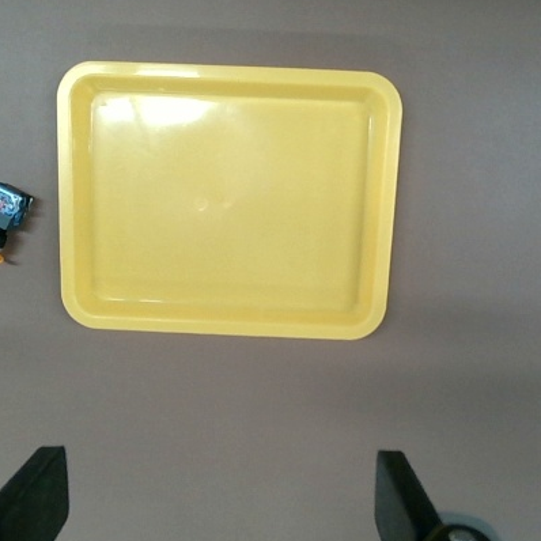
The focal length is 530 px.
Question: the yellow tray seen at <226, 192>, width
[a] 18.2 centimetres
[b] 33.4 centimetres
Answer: [b]

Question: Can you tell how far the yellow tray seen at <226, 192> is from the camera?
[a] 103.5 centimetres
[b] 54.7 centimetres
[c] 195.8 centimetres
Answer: [b]

